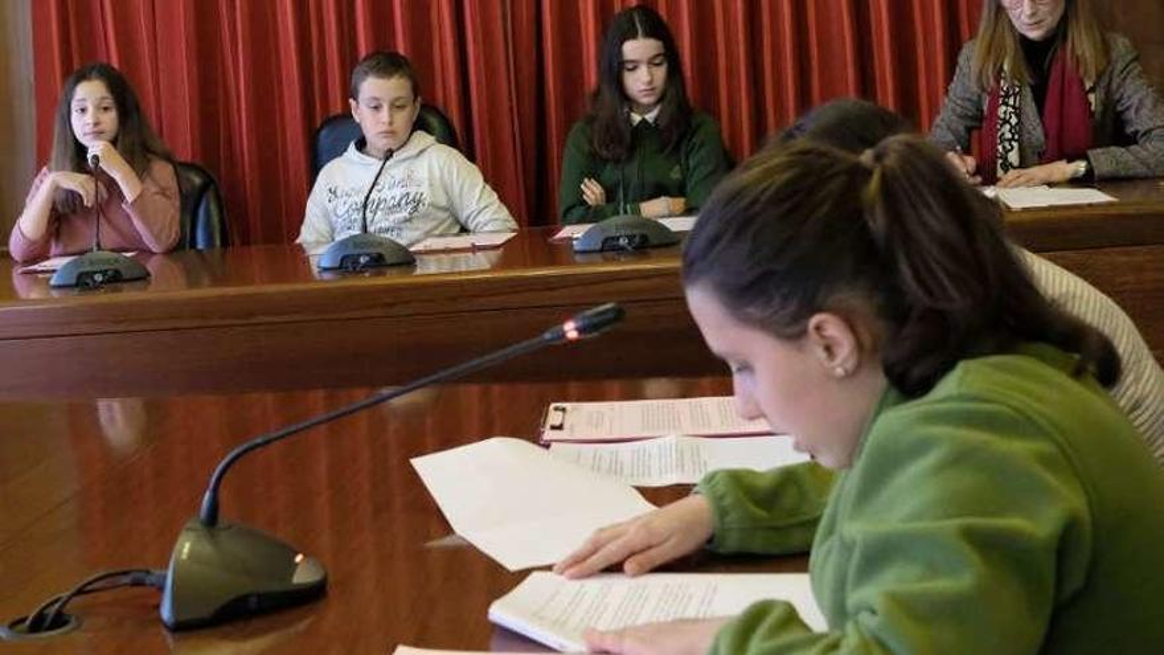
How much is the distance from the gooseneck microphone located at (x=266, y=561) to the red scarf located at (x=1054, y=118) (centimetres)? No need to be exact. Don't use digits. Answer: two hundred sixty-three centimetres
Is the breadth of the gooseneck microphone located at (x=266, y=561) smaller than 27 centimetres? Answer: yes
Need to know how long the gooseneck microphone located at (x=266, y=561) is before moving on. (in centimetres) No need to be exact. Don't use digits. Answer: forty-three centimetres
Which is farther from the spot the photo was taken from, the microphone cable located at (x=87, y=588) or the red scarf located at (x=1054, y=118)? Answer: the red scarf
